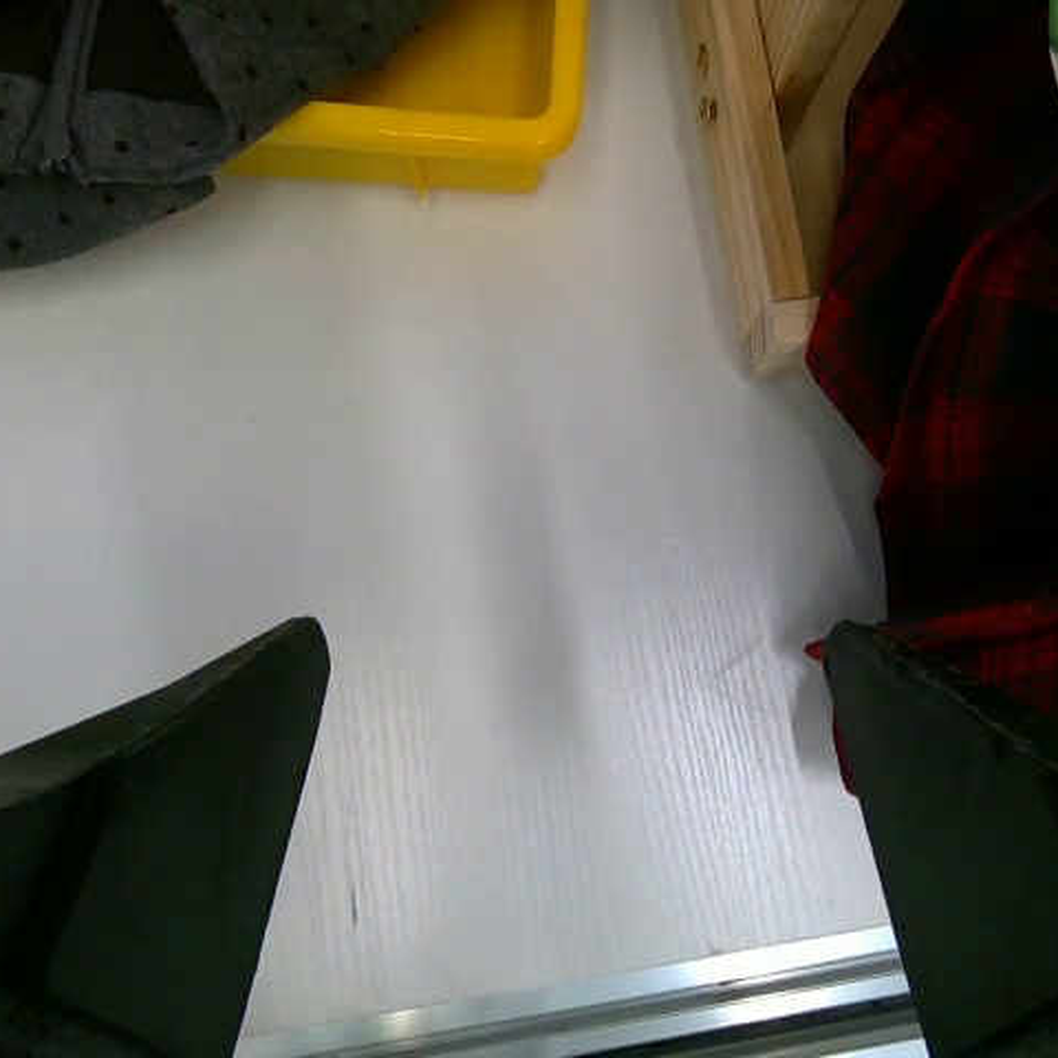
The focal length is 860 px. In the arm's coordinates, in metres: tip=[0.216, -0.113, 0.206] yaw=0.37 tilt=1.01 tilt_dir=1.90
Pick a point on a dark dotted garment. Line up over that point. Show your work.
Dark dotted garment: pixel (54, 126)
Spot straight below the gripper: (554, 657)
Error right in the picture ≈ -0.165 m
Error up in the picture ≈ 0.163 m
Picture right, in the arm's axes = (cos(yaw), sin(yaw)) = (cos(0.37), sin(0.37)) = (0.932, 0.362)
Picture up, in the arm's axes = (-sin(yaw), cos(yaw)) = (-0.362, 0.932)
Move = error right × picture right + error up × picture up = -0.165 × (0.932, 0.362) + 0.163 × (-0.362, 0.932) = (-0.213, 0.092) m
Target = tip + move = (0.216, -0.113) + (-0.213, 0.092) = (0.003, -0.021) m
Distance to move = √((-0.213)² + 0.092²) = 0.232 m
Lined up to begin with (within 0.02 m)? 0.232 ≥ 0.02, so no
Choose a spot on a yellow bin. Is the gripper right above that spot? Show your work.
Yellow bin: pixel (481, 131)
Spot straight below the gripper: (554, 657)
Error right in the picture ≈ -0.032 m
Error up in the picture ≈ 0.187 m
Picture right, in the arm's axes = (cos(yaw), sin(yaw)) = (cos(0.37), sin(0.37)) = (0.932, 0.362)
Picture up, in the arm's axes = (-sin(yaw), cos(yaw)) = (-0.362, 0.932)
Move = error right × picture right + error up × picture up = -0.032 × (0.932, 0.362) + 0.187 × (-0.362, 0.932) = (-0.098, 0.163) m
Target = tip + move = (0.216, -0.113) + (-0.098, 0.163) = (0.118, 0.050) m
Distance to move = √((-0.098)² + 0.163²) = 0.190 m
Lined up (within 0.02 m)? 0.190 ≥ 0.02, so no
